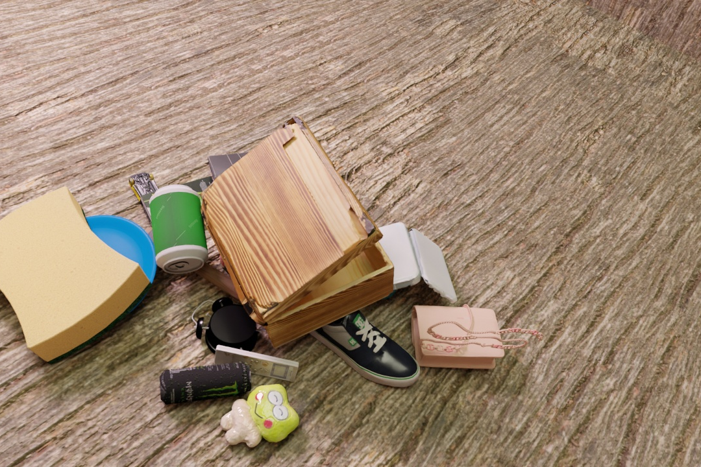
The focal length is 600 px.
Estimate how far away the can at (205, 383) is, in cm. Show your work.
Edges: (160, 388), (250, 377)
Physical span ≈ 14.3 cm
Span in pixels = √((250 - 160)² + (388 - 377)²) = 91 px
Depth = focal length × physical span / span in pixels = 600 × 14.3 / 91 = 94.3 cm
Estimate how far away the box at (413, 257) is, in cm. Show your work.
Edges: (380, 228), (455, 301)
Physical span ≈ 20.7 cm
Span in pixels = √((455 - 380)² + (301 - 228)²) = 105 px
Depth = focal length × physical span / span in pixels = 600 × 20.7 / 105 = 118.3 cm
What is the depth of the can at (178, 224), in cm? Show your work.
Edges: (172, 184), (184, 274)
Physical span ≈ 15.7 cm
Span in pixels = √((184 - 172)² + (274 - 184)²) = 91 px
Depth = focal length × physical span / span in pixels = 600 × 15.7 / 91 = 103.5 cm
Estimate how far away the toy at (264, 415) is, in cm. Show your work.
Edges: (226, 441), (293, 408)
Physical span ≈ 11.5 cm
Span in pixels = √((293 - 226)² + (441 - 408)²) = 75 px
Depth = focal length × physical span / span in pixels = 600 × 11.5 / 75 = 92.0 cm
